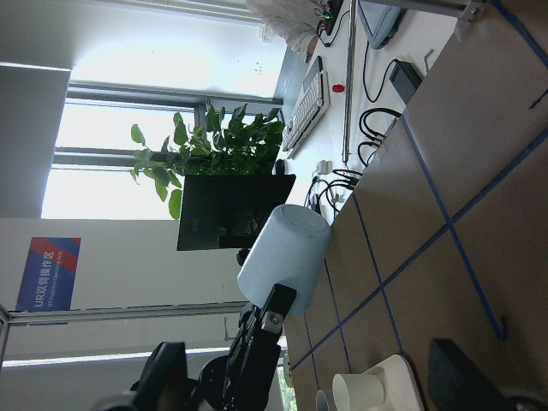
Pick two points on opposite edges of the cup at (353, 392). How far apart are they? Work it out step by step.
Physical span ≈ 10.2 cm
Edge pixels: (333, 392), (384, 392)
Span in the image = 384 − 333 = 51 px
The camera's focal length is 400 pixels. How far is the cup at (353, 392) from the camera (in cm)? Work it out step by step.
Depth = focal length × physical span ÷ span in the image = 400 × 10.2 ÷ 51 = 80.0 cm
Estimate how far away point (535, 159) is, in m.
0.472
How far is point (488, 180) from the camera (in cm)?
54.1
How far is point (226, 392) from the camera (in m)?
0.351
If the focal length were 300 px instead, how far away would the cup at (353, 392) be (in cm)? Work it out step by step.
Depth = focal length × physical span ÷ span in the image = 300 × 10.2 ÷ 51 = 60.0 cm
